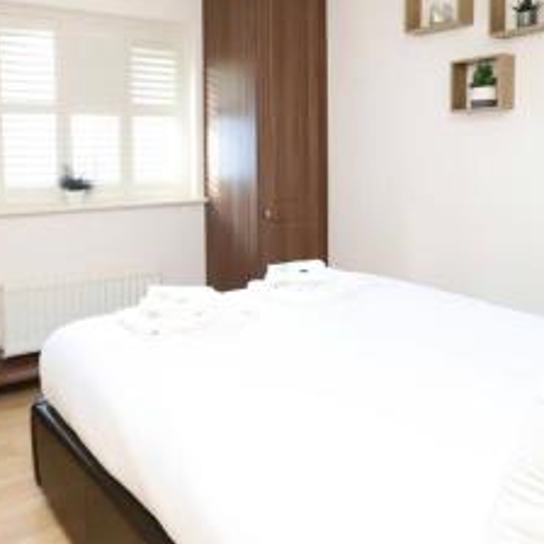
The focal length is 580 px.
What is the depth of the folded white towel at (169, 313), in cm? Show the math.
Opposite edges: (118, 313), (219, 312)
True span: about 35.4 cm
Span in pixels = sqrt((219 - 118)^2 + (313 - 312)^2) = 101 px
Distance from the camera = focal length * true span / span in pixels = 580 * 35.4 / 101 = 203.3 cm
